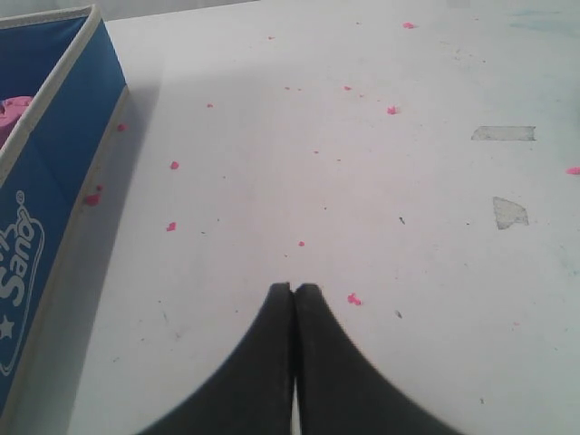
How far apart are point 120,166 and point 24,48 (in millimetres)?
168

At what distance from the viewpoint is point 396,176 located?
13.95 inches

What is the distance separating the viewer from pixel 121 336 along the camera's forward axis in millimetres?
275

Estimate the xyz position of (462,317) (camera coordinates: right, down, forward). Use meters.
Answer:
(0.101, 0.069, 0.261)

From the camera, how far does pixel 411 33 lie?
0.530 meters

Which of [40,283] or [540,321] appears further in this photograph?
[40,283]

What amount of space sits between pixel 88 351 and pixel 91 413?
3.9cm

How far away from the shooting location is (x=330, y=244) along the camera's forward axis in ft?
1.018

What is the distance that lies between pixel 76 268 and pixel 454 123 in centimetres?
32.8

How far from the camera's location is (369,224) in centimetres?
32.0

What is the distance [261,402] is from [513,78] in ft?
1.515

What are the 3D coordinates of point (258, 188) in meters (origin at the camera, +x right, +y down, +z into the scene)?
(-0.025, -0.008, 0.359)

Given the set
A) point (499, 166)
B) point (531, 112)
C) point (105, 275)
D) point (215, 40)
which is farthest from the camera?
point (215, 40)

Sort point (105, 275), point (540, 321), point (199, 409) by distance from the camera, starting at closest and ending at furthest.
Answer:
point (199, 409) → point (540, 321) → point (105, 275)

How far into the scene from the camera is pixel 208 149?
40.2cm

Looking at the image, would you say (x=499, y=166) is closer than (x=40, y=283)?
No

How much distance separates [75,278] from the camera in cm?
31.1

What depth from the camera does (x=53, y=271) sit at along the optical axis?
30.7 cm

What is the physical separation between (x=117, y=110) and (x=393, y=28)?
13.17 inches

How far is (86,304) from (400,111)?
30.7cm

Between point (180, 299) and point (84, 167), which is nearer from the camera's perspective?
point (180, 299)

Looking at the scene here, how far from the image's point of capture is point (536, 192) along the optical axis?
32.7cm

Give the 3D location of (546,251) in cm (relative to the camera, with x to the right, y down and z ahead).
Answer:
(16.5, 3.4, 28.9)
